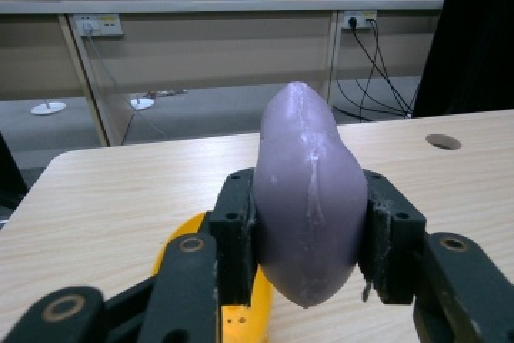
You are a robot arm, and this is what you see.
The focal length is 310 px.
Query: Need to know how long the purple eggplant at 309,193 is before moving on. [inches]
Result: 2.7 in.
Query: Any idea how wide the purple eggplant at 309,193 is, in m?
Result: 0.030 m.
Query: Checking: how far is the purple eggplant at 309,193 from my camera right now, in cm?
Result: 7.3 cm.
